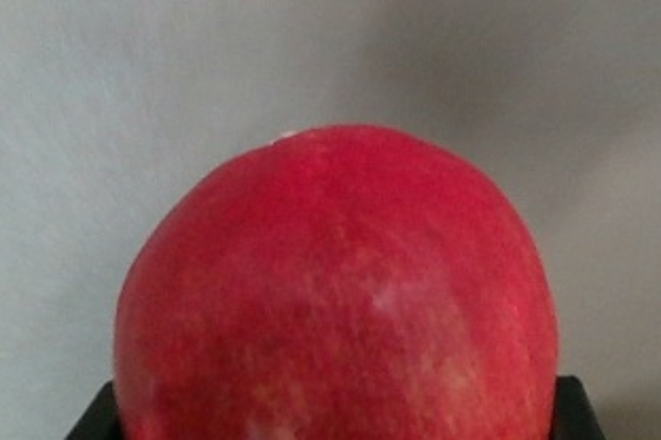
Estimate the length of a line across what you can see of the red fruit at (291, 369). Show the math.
Real span: about 6.9 cm
Opposite edges: (115, 369), (556, 369)
Span in pixels = 556 - 115 = 441 px
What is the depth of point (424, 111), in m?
0.217
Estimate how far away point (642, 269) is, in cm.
23.4
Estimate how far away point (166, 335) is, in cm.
11.9
